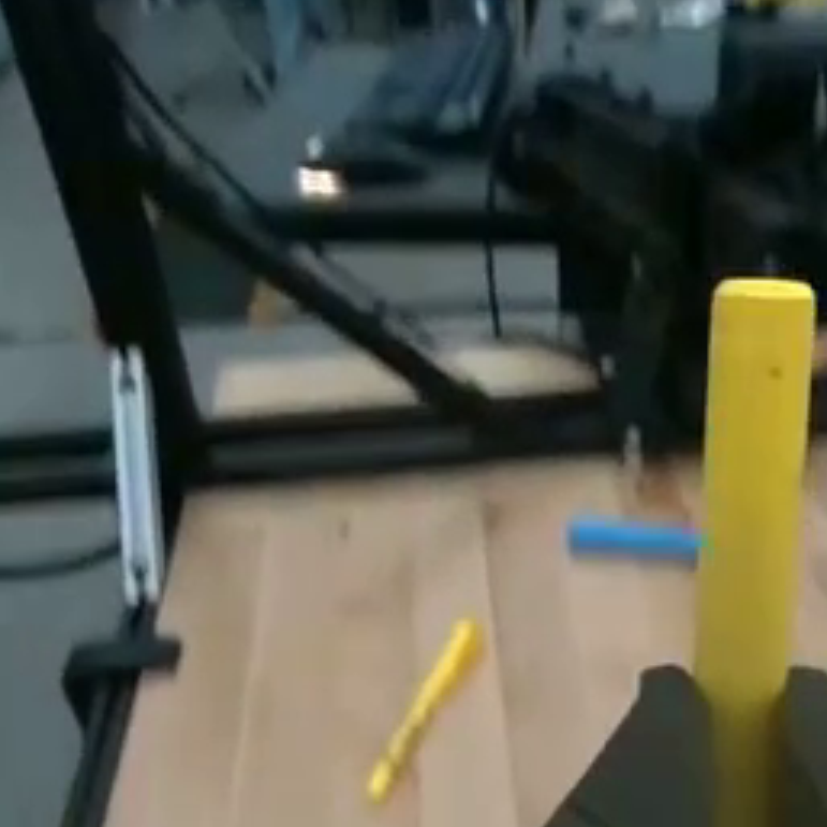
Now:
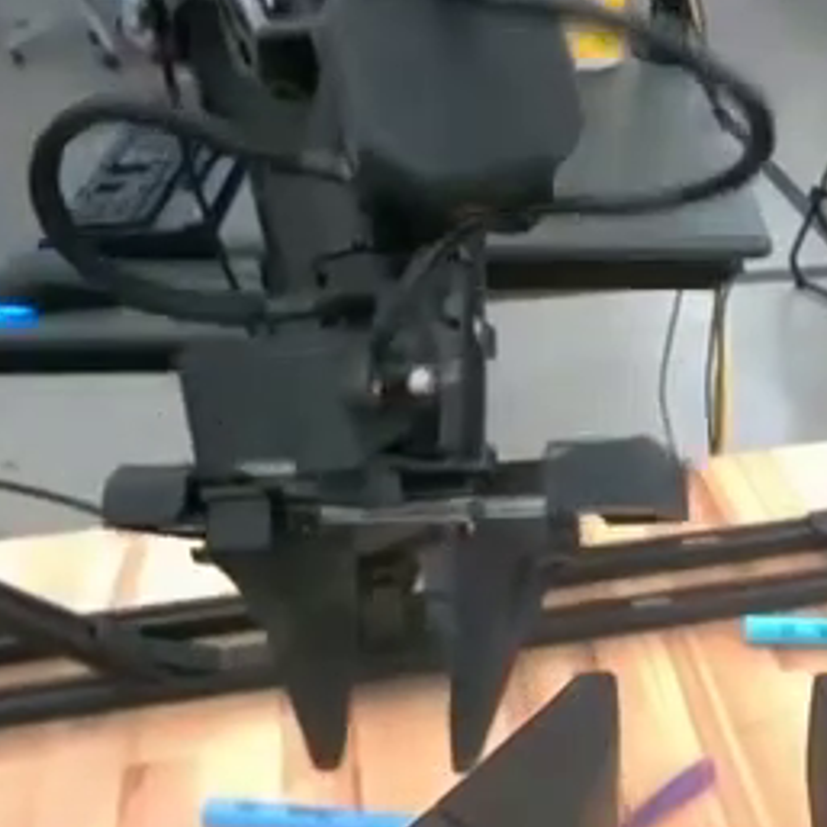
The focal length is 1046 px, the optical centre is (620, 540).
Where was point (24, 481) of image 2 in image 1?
hidden
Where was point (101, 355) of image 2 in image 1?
[400, 222]
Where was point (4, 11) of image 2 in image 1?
[167, 58]
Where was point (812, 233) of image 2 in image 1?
out of view
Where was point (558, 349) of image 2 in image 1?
hidden
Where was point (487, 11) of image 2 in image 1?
out of view
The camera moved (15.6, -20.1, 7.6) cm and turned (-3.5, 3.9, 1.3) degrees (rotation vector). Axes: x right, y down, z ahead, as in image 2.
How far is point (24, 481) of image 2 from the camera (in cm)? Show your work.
Match in image 1: hidden, so can't triangulate
Depth by eye ~ 214.5 cm
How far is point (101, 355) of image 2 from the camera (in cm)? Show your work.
Match in image 1: (400, 222)
Lens distortion: small
With the camera's turn undone = (400, 222) rotated by (3.5, -3.9, -1.3) degrees = (311, 151)
Shift in x = 311 - 101 = 210 px
Pixels from centre = 311 - 620 = -309 px
Depth = (focal length * move right - pixels from centre * move ahead) / shift = (1046 * 15.6 - (-309) * 7.6) / 210 = (16317.6 - (-2348.4)) / 210 = 18666 / 210 = 88.9 cm
